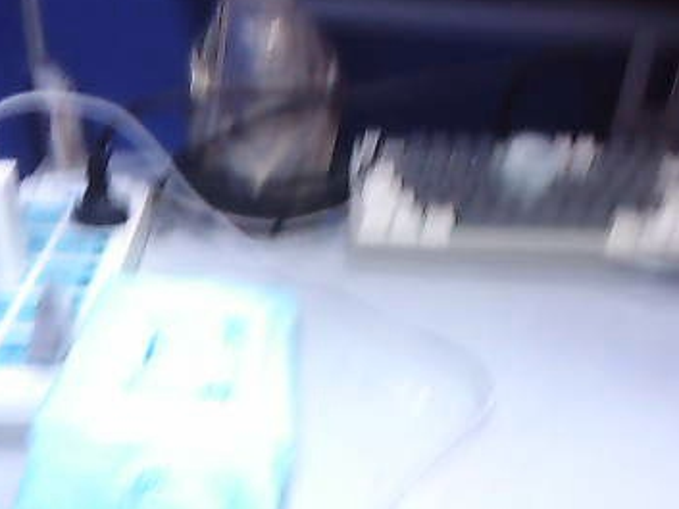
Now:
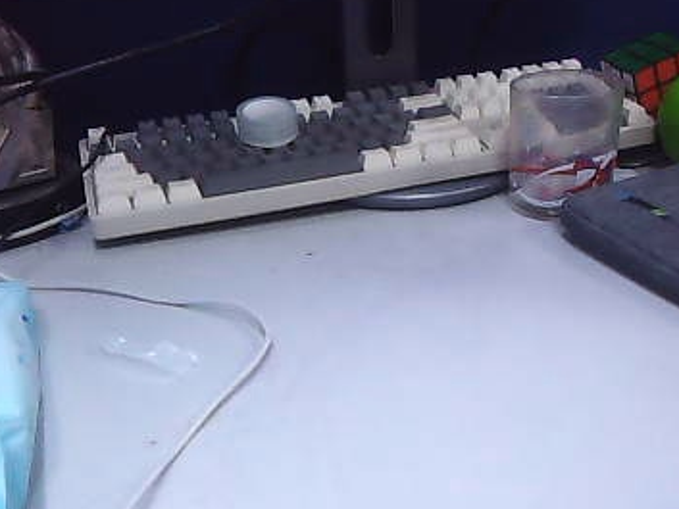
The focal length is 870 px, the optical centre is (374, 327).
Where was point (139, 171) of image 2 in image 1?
[403, 186]
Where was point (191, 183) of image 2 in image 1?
[449, 209]
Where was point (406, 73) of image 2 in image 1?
[674, 130]
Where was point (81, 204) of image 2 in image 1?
[345, 201]
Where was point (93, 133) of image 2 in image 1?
[368, 135]
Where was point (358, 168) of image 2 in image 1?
[608, 228]
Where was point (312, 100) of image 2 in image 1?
[576, 139]
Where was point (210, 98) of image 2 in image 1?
[479, 118]
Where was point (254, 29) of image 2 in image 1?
[538, 61]
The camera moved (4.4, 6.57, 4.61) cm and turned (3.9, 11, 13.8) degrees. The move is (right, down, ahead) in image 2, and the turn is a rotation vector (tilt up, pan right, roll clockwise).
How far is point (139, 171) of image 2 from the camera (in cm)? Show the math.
Same point in image 1: (403, 186)
Lens distortion: small
Without the rotation = (403, 186) rotated by (-3.9, -11, -13.8) degrees = (209, 261)
Shift in y = 261 - 171 = 90 px
Pixels from centre = 261 - 327 = -66 px
Depth = (focal length × move down - pixels from centre × move ahead) / shift = (870 × 6.57 - (-66) × 4.61) / 90 = (5715.9 - (-304.26)) / 90 = 6020.16 / 90 = 66.9 cm
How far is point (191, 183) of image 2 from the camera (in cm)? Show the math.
Same point in image 1: (449, 209)
Lens distortion: small
Without the rotation = (449, 209) rotated by (-3.9, -11, -13.8) degrees = (260, 274)
Shift in y = 274 - 183 = 91 px
Pixels from centre = 274 - 327 = -53 px
Depth = (focal length × move down - pixels from centre × move ahead) / shift = (870 × 6.57 - (-53) × 4.61) / 91 = (5715.9 - (-244.33)) / 91 = 5960.23 / 91 = 65.5 cm
